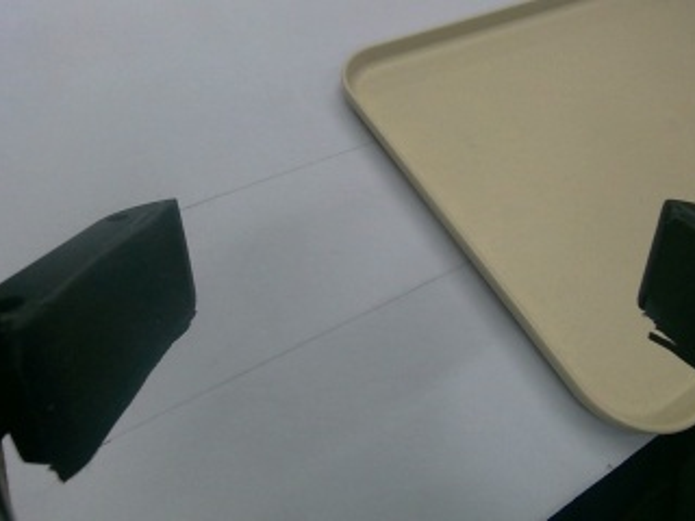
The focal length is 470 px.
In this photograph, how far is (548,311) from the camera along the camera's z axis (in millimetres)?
216

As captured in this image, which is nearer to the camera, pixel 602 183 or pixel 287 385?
pixel 287 385

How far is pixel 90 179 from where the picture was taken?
24.8cm

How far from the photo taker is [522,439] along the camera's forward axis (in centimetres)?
18.7

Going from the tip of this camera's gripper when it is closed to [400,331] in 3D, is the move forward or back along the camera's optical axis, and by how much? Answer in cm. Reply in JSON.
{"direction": "forward", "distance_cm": 10.3}

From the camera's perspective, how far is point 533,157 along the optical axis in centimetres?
26.6

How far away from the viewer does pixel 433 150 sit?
26.6 centimetres

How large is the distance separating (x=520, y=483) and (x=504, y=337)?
6.1 centimetres

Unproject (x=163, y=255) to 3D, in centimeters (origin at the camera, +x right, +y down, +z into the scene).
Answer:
(-3.1, -0.1, 8.3)

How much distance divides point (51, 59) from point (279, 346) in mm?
234

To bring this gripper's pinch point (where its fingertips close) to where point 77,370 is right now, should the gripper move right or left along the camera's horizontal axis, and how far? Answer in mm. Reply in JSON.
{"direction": "left", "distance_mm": 49}

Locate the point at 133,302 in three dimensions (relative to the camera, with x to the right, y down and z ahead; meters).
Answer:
(-0.033, 0.007, 0.075)

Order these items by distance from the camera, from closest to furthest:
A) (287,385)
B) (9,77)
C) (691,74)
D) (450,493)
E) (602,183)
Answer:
(450,493) → (287,385) → (602,183) → (9,77) → (691,74)

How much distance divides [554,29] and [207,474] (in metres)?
0.358

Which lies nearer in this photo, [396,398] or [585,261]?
[396,398]

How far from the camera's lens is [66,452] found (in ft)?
0.211

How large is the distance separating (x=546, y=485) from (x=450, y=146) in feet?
0.589

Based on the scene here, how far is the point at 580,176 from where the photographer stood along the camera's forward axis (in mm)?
260

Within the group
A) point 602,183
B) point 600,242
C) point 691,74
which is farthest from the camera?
point 691,74

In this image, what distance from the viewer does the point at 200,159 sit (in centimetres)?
25.8

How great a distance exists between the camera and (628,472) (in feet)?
0.592

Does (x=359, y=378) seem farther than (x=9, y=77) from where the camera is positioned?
No

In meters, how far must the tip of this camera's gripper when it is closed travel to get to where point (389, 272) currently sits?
0.120

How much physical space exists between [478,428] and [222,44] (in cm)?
27.6

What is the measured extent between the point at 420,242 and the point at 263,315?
8.4 cm

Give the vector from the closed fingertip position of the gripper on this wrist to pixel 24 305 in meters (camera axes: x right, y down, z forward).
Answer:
(-0.052, 0.010, -0.047)

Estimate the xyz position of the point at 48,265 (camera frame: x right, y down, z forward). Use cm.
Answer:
(-4.1, 0.1, 6.8)
